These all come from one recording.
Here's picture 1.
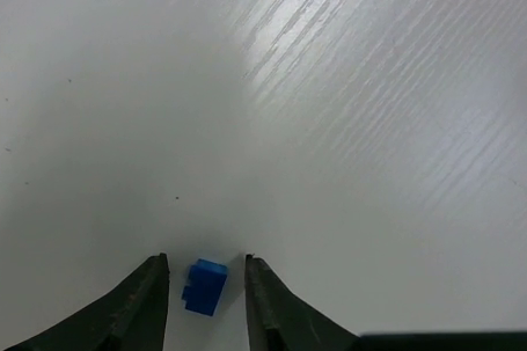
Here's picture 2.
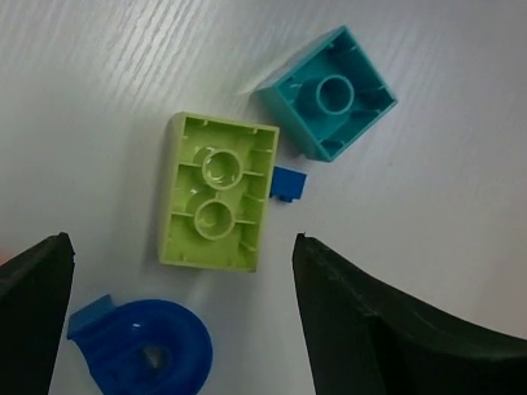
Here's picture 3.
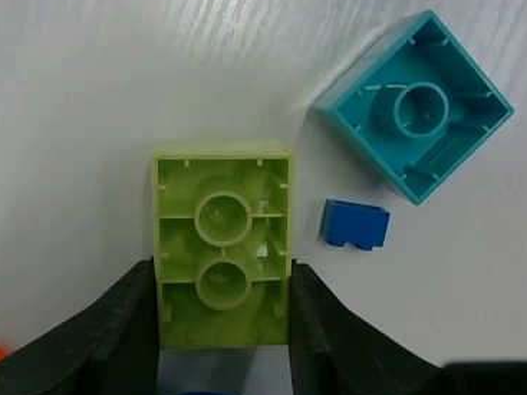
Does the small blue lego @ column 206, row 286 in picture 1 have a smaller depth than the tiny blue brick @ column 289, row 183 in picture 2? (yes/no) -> Yes.
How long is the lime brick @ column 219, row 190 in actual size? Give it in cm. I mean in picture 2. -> 4.7cm.
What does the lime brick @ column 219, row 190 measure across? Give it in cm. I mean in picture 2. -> 3.3cm.
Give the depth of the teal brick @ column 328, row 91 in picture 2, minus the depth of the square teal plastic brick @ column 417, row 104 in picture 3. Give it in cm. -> 3.8cm.
